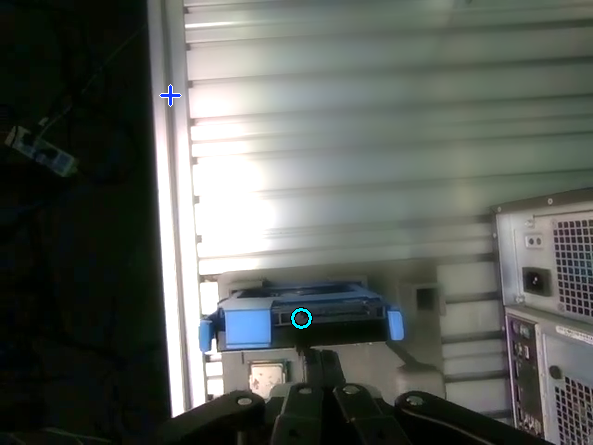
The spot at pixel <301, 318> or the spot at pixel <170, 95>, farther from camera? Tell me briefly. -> Probably the spot at pixel <170, 95>.
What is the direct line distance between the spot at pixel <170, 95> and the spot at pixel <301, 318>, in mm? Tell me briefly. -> 287 mm or so.
